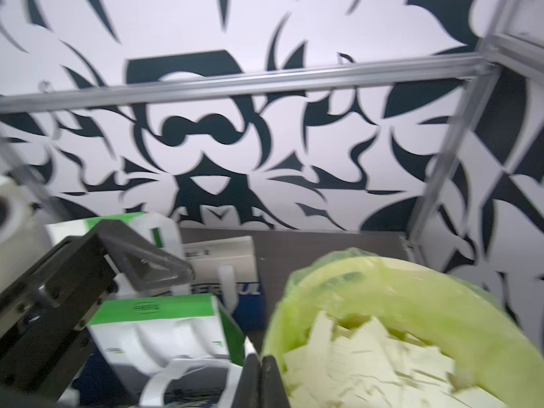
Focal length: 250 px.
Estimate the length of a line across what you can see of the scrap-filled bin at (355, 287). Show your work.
Actual size ≈ 25.5 cm
Opposite edges: (263, 347), (535, 347)
Size in pixels = 535 − 263 = 272 px
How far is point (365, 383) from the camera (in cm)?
29.5
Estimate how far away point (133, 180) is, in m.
0.770
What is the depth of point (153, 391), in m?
0.299
